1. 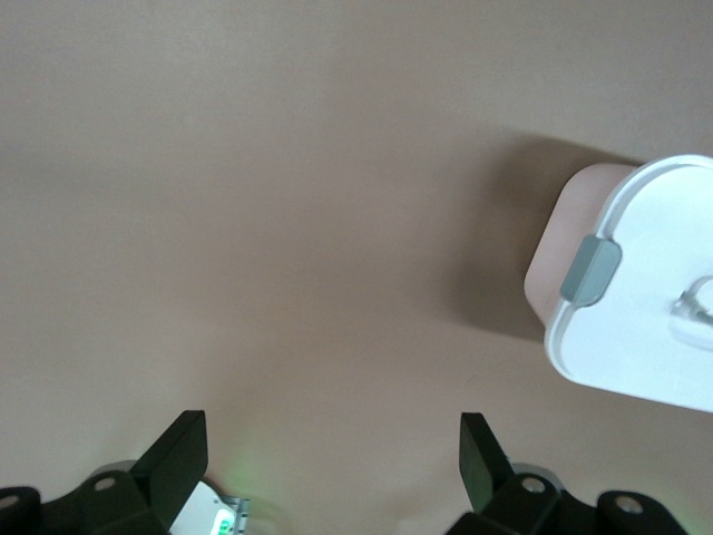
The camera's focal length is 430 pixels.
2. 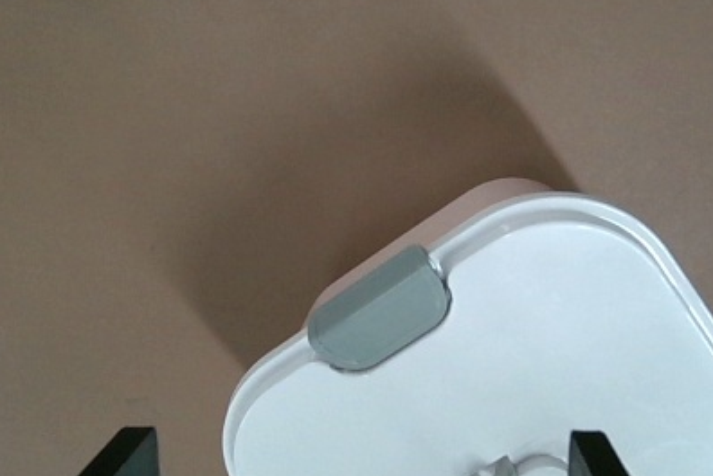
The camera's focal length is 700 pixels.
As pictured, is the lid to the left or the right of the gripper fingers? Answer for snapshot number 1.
Right
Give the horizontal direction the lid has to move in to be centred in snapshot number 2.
Left
